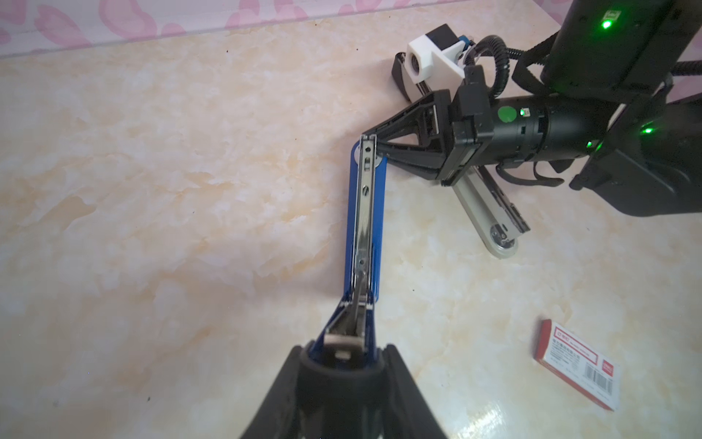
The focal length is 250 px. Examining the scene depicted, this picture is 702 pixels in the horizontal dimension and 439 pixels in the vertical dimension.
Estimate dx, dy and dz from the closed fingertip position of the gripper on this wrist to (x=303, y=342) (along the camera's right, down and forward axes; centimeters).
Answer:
(-3.3, 4.8, 11.8)

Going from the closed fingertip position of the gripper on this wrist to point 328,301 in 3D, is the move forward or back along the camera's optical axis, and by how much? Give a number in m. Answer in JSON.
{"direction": "forward", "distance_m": 0.133}

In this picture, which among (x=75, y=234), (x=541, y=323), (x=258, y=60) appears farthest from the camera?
(x=258, y=60)

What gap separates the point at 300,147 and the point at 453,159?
170 millimetres

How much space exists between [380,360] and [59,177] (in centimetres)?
34.1

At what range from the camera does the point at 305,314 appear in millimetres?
220

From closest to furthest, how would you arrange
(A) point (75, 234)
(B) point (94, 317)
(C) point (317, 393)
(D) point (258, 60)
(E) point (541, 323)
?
(C) point (317, 393), (B) point (94, 317), (A) point (75, 234), (E) point (541, 323), (D) point (258, 60)

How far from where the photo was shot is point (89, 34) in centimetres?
32.7

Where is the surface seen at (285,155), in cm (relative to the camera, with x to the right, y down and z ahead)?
(-6.6, -6.9, 28.6)

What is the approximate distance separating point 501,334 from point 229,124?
361 mm

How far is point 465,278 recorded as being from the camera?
0.839 ft

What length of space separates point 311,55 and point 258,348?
363 mm

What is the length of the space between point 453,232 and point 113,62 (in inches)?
18.09

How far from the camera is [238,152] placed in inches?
10.98

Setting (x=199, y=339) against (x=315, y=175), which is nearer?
(x=199, y=339)

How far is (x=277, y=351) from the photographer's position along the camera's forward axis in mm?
207

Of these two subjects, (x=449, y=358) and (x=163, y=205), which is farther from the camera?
(x=163, y=205)

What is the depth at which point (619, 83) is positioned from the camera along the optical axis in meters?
0.17

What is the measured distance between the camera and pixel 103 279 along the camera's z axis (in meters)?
0.21

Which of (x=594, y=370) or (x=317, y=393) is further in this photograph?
(x=594, y=370)

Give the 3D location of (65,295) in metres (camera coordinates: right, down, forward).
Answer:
(-0.228, 0.059, 0.202)

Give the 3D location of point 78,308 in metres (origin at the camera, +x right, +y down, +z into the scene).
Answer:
(-0.215, 0.068, 0.200)

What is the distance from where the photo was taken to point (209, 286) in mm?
219

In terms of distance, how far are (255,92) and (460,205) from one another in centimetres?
28.9

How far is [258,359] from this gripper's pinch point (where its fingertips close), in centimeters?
14.1

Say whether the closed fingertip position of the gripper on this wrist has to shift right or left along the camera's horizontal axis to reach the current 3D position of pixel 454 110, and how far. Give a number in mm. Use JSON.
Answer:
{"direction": "right", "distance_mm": 96}

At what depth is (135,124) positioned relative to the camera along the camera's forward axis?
0.28 meters
